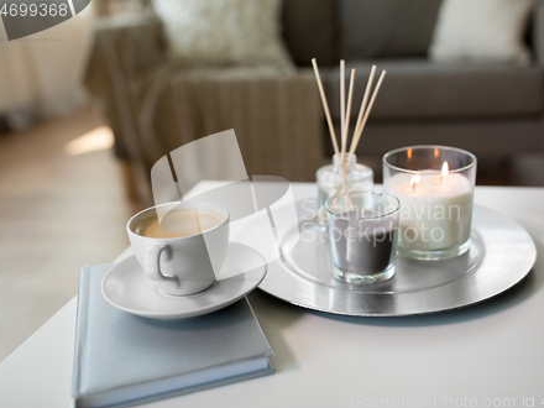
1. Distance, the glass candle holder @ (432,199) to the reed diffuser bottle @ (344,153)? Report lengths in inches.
approx 5.0 in
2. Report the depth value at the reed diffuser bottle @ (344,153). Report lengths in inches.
Somewhere near 39.9 in.
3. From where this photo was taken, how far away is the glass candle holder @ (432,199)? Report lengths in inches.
I'd say 37.3 in.
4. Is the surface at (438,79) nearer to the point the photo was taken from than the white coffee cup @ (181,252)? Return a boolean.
false
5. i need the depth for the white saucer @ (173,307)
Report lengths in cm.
It's roughly 82.8 cm from the lens.
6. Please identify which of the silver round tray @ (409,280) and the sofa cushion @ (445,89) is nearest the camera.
The closer one is the silver round tray.
